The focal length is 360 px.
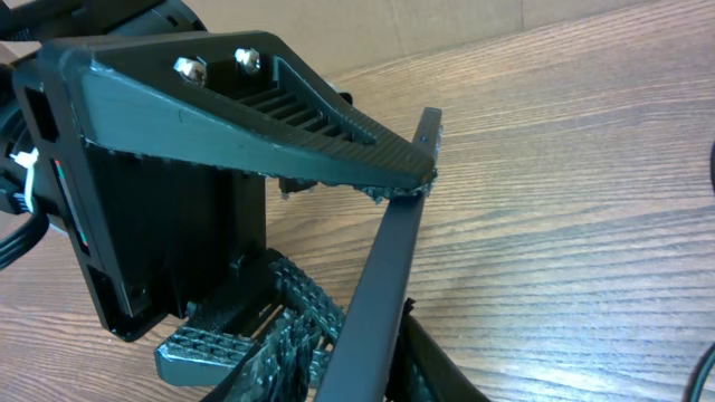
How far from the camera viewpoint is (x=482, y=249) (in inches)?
11.49

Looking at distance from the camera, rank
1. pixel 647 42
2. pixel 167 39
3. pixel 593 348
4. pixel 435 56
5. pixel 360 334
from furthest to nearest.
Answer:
1. pixel 435 56
2. pixel 647 42
3. pixel 593 348
4. pixel 167 39
5. pixel 360 334

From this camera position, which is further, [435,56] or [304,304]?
[435,56]

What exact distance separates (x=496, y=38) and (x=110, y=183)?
462 millimetres

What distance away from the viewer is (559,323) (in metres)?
0.24

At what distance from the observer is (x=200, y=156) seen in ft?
0.27

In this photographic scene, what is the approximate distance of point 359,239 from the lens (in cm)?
34.4

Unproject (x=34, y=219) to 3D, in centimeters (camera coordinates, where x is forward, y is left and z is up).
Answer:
(12.7, 11.3, -0.7)

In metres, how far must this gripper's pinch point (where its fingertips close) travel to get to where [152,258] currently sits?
0.07

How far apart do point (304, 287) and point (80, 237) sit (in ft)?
0.28

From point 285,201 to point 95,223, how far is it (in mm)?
309

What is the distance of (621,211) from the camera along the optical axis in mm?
267

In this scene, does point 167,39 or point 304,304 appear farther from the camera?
point 304,304

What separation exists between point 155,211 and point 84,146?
0.098 ft

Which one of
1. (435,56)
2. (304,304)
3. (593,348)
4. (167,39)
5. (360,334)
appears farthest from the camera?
(435,56)

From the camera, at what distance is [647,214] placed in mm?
259

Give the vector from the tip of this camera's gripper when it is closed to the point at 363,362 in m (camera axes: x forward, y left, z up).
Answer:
(-0.034, -0.002, 0.007)

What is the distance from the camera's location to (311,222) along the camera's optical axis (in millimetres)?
379

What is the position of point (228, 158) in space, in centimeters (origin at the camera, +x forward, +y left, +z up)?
(8.0, 2.8, 0.9)

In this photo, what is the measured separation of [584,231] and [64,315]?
0.57 metres

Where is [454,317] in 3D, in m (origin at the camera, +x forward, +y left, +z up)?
(0.269, -0.074, -0.088)

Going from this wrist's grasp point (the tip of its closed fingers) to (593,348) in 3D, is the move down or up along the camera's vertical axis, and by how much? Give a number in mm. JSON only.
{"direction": "down", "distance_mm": 59}

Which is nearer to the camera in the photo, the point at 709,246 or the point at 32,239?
the point at 32,239

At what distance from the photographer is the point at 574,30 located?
15.60 inches

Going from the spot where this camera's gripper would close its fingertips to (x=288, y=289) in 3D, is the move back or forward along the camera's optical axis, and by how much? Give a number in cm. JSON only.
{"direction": "forward", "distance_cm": 6.4}

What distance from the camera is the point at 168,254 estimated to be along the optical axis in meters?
0.12

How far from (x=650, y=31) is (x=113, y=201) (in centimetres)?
47.1
